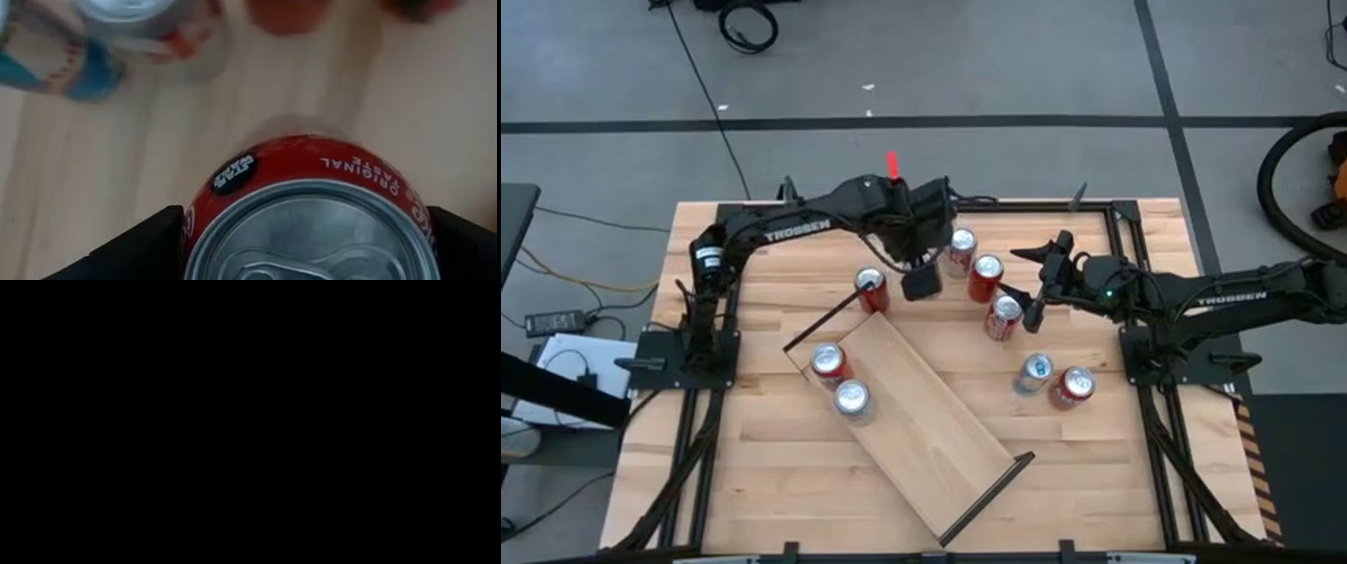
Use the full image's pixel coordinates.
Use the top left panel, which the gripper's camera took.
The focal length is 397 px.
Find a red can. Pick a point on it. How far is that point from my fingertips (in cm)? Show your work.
Where the fingertips would meet: at (303, 228), depth ~ 11.0 cm
Red can: at (309, 264), depth ~ 8.1 cm
Forward = object depth - fingertip depth = 8.1 - 11.0 = -2.9 cm
Right of the fingertips ~ -0.1 cm
Down from the fingertips ~ 0.3 cm
Distance = sqrt(forward**2 + right**2 + down**2) = sqrt((-2.9)**2 + (-0.1)**2 + 0.3**2) = 2.9 cm
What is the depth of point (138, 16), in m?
0.16
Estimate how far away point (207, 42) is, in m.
0.22
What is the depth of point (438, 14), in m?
0.26
